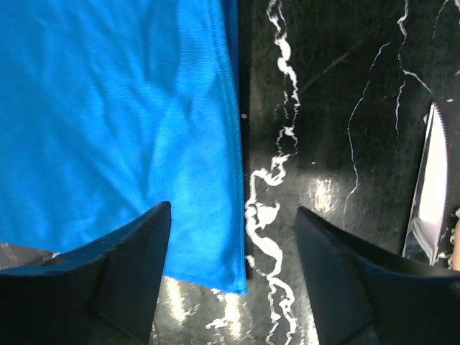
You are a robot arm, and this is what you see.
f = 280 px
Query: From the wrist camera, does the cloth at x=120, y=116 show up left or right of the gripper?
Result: left
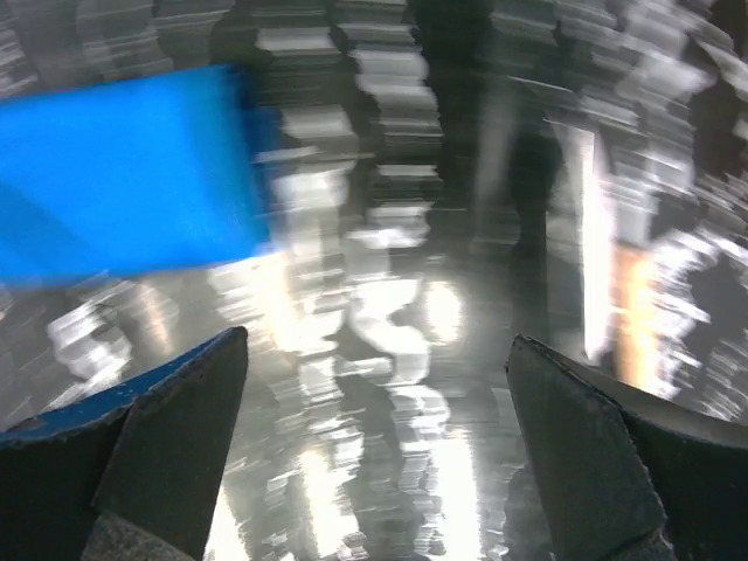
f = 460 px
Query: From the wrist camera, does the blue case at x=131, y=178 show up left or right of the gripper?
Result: left
